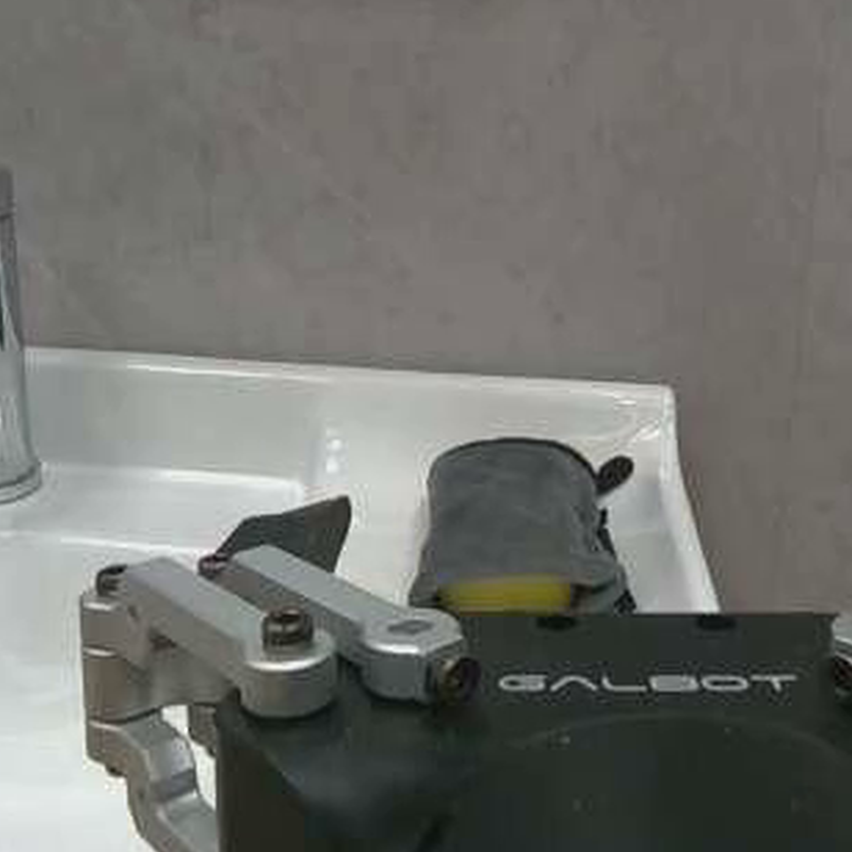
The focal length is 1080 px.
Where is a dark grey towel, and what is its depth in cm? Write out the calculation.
Position in the image: (513, 518)
Edge pixels: (426, 527), (605, 524)
Size in pixels = √((605 - 426)² + (527 - 524)²) = 179 px
Actual size ≈ 9.3 cm
Distance = focal length · actual size / size in pixels = 1080 · 9.3 / 179 = 56.1 cm
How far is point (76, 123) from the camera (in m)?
0.670
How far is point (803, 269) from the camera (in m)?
0.698
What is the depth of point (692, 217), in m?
0.690
